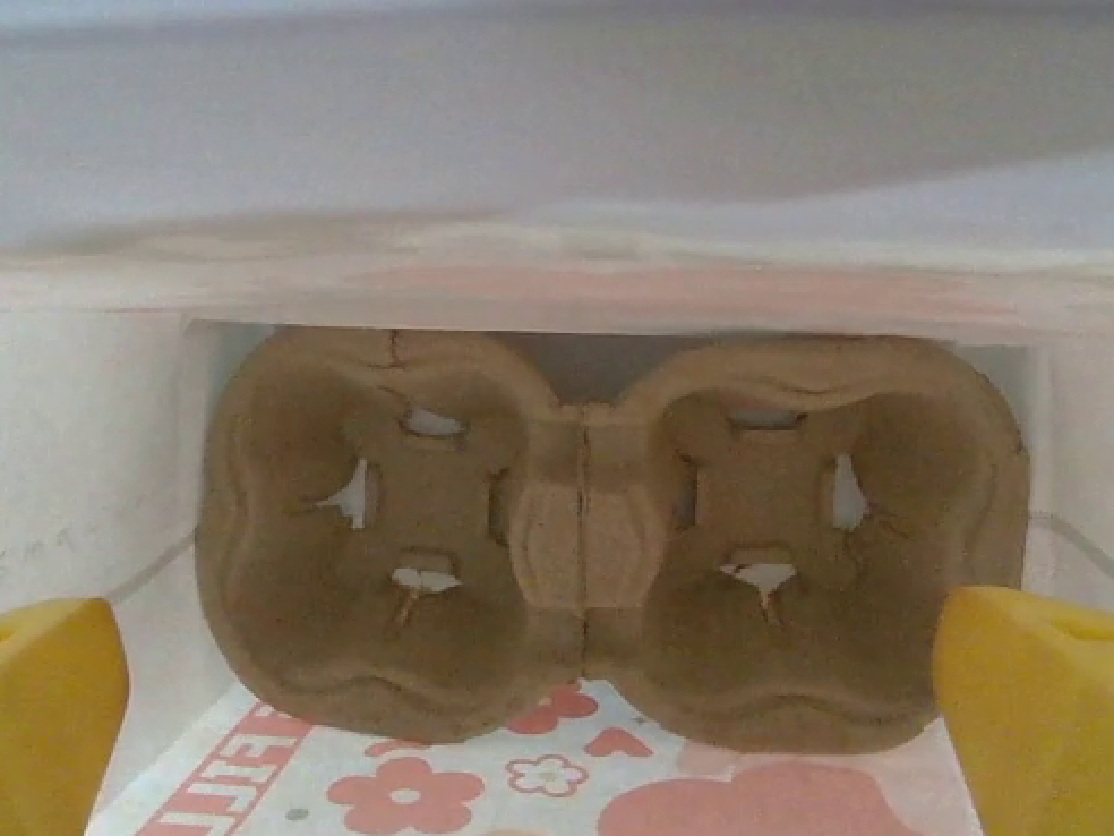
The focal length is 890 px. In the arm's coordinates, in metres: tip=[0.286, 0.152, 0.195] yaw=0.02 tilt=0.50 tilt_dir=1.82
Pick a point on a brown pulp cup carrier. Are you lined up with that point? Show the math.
Brown pulp cup carrier: pixel (546, 540)
Going straight down, the gripper lands at: (593, 469)
Gap right in the picture ≈ -0.011 m
Gap up in the picture ≈ -0.018 m
Picture right, in the arm's axes = (cos(yaw), sin(yaw)) = (cos(0.02), sin(0.02)) = (1.000, 0.020)
Picture up, in the arm's axes = (-sin(yaw), cos(yaw)) = (-0.020, 1.000)
Move = gap right · picture right + gap up · picture up = -0.011 · (1.000, 0.020) + (-0.018) · (-0.020, 1.000) = (-0.011, -0.018) m
New position = tip + move = (0.286, 0.152) + (-0.011, -0.018) = (0.275, 0.134) m
Length of the move = √((-0.011)² + (-0.018)²) = 0.021 m
Lined up (within 0.02 m)? 0.021 ≥ 0.02, so no
